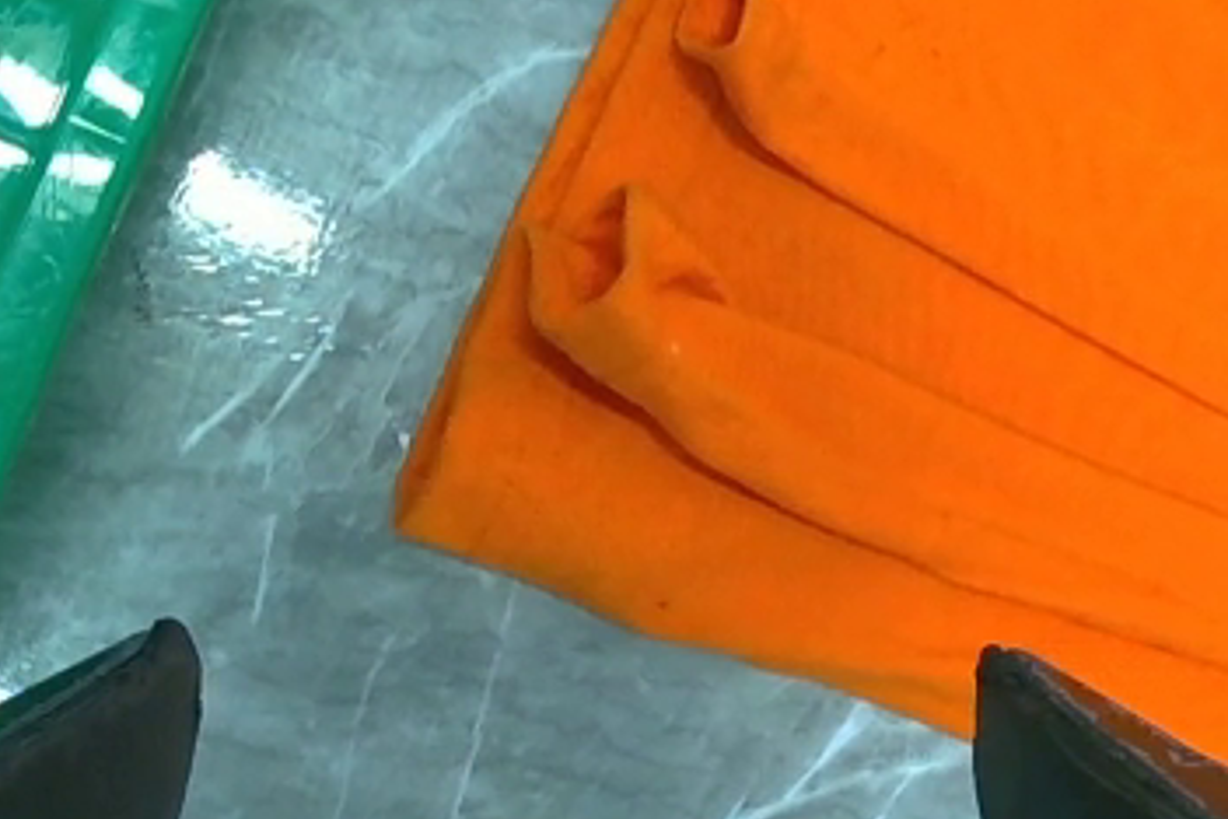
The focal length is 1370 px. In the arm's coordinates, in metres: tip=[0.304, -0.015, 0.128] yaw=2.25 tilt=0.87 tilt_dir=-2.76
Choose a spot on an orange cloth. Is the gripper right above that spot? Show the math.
Orange cloth: at (1047, 246)
Going straight down, the gripper lands at: (405, 567)
Error right in the picture: about 0.134 m
Error up in the picture: about 0.066 m
Picture right, in the arm's axes = (cos(yaw), sin(yaw)) = (cos(2.25), sin(2.25)) = (-0.628, 0.778)
Picture up, in the arm's axes = (-sin(yaw), cos(yaw)) = (-0.778, -0.628)
Move = error right * picture right + error up * picture up = 0.134 * (-0.628, 0.778) + 0.066 * (-0.778, -0.628) = (-0.136, 0.063) m
Target = tip + move = (0.304, -0.015) + (-0.136, 0.063) = (0.168, 0.048) m
Length of the move = sqrt((-0.136)^2 + 0.063^2) = 0.150 m
Lined up (within 0.02 m)? 0.150 >= 0.02, so no
